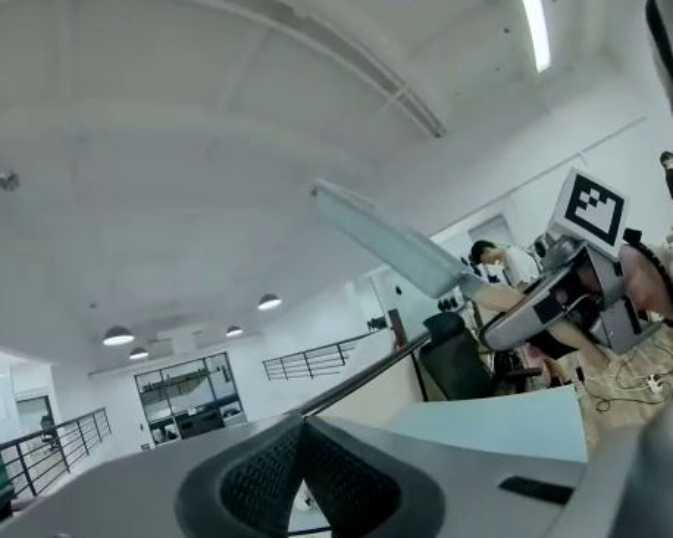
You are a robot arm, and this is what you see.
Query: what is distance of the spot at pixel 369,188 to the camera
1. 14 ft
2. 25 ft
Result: 1
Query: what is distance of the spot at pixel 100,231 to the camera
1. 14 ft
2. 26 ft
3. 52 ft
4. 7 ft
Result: 4
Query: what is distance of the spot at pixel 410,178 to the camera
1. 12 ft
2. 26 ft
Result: 1
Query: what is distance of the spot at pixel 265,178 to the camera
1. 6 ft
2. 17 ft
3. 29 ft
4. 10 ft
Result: 4
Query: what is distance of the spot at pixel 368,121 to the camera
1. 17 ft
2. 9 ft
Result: 2
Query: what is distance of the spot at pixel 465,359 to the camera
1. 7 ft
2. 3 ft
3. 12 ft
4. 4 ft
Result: 4
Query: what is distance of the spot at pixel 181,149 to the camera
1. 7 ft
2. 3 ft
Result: 1
